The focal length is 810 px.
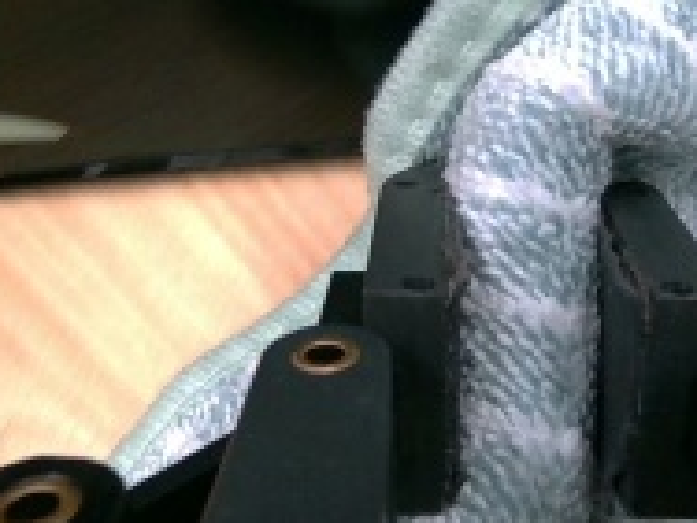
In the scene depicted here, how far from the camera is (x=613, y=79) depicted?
8.8cm

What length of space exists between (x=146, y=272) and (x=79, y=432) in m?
0.029

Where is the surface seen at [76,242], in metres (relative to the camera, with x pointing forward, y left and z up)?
(0.153, 0.049, 0.004)

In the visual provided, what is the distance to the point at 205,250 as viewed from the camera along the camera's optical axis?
5.77 inches

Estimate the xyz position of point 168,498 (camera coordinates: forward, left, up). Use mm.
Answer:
(71, 15, -20)

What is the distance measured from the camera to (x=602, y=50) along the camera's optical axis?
88mm

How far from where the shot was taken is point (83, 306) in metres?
0.147

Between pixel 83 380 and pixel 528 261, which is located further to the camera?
pixel 83 380

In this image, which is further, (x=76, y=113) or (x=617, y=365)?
(x=76, y=113)

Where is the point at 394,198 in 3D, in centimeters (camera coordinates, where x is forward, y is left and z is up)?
(9.5, -0.6, 0.8)

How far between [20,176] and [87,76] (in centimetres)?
3.3

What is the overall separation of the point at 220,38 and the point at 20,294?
6.0 cm

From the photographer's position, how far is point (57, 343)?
144 mm

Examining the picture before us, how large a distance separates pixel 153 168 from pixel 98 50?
31 millimetres

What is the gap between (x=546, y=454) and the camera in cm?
8.5

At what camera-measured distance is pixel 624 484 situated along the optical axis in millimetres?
83

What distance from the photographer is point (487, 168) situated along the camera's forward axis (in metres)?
0.091

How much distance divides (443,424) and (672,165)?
0.045 metres

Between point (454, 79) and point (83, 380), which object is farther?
point (83, 380)

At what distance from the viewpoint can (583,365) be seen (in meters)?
0.088

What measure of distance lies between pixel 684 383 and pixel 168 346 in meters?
0.089
